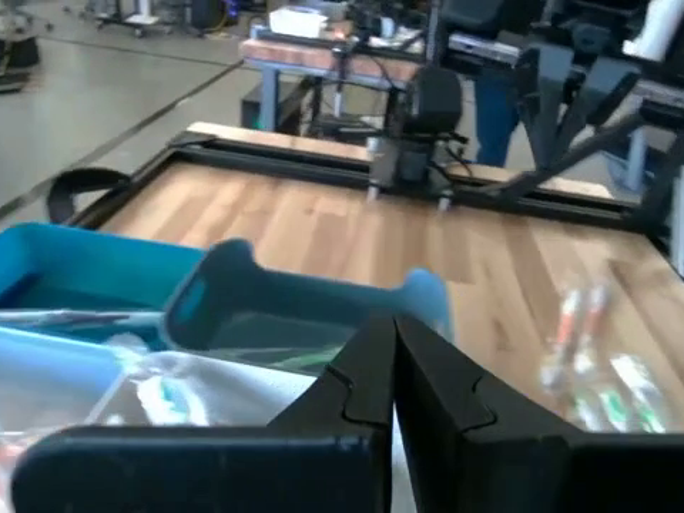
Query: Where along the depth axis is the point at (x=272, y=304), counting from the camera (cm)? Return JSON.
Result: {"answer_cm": 43.6}
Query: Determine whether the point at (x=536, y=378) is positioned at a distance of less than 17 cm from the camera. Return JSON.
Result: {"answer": false}
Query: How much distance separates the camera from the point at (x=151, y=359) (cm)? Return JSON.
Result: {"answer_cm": 28.1}
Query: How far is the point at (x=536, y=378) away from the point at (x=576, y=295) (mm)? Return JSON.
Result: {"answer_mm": 156}
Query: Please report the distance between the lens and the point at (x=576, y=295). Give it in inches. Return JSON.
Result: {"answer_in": 20.5}
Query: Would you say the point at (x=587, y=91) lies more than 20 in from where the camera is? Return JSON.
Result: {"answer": false}
